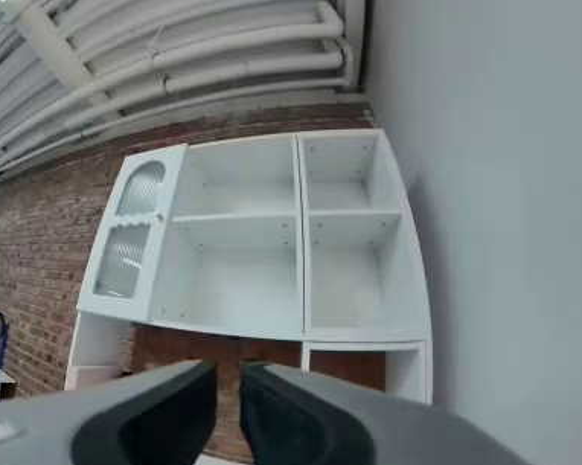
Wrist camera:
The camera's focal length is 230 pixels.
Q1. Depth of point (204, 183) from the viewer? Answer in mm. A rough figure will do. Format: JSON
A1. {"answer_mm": 950}

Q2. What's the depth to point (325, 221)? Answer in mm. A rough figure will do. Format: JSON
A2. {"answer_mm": 684}

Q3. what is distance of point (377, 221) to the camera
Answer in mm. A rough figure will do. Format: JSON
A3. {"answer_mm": 684}

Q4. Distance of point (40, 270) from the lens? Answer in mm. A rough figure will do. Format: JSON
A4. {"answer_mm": 881}

